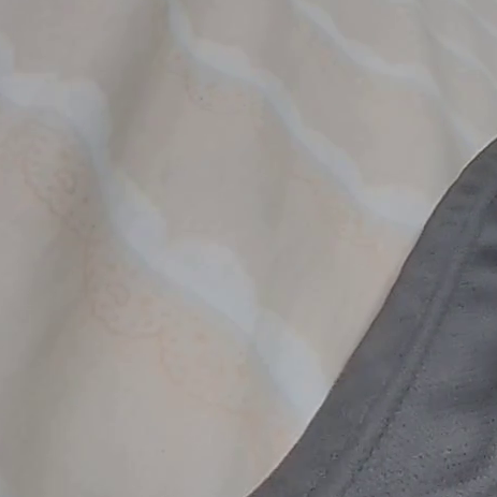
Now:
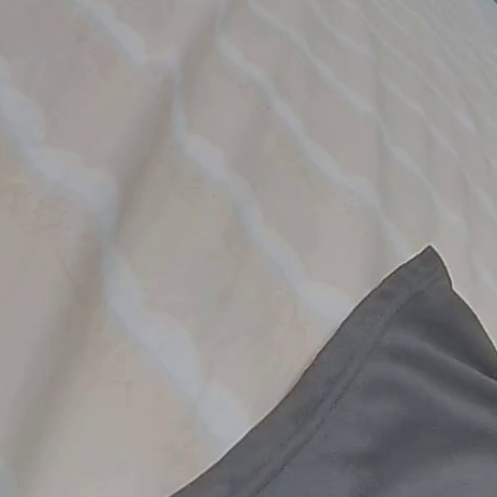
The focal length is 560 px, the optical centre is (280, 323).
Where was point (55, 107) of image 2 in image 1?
[26, 29]
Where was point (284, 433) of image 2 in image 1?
[369, 371]
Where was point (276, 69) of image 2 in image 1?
out of view
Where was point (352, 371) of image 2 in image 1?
[444, 283]
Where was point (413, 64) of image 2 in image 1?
out of view
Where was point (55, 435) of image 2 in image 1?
[49, 413]
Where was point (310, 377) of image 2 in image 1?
[392, 296]
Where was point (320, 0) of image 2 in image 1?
out of view
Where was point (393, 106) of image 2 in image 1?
out of view
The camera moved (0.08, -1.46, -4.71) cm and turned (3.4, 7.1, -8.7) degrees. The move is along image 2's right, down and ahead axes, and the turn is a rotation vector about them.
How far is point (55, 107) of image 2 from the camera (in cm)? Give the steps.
Match in image 1: (26, 29)
Lens distortion: too large to triangulate
Depth ≈ 20.1 cm
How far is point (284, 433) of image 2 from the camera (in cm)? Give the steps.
Match in image 1: (369, 371)
Lens distortion: small
Without the rotation = (369, 371) rotated by (-3.4, -7.1, 8.7) degrees = (289, 412)
Parallax in y = 412 - 433 = -21 px
Pixels from centre = 412 - 323 = 89 px
Depth = (focal length × move down - pixels from centre × move ahead) / parallax = (560 × (-1.46) - 89 × (-4.71)) / (-21) = (-817.6 - (-419.19)) / (-21) = -398.41 / (-21) = 19.0 cm
